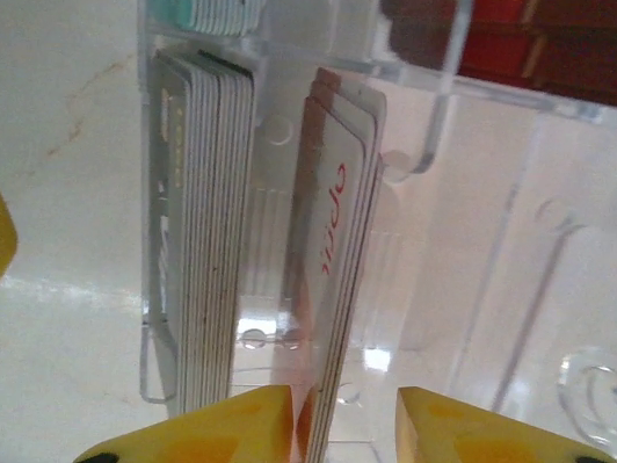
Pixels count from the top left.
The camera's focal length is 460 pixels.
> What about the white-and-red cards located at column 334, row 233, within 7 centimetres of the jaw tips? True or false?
True
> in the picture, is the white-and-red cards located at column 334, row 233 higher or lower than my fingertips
Higher
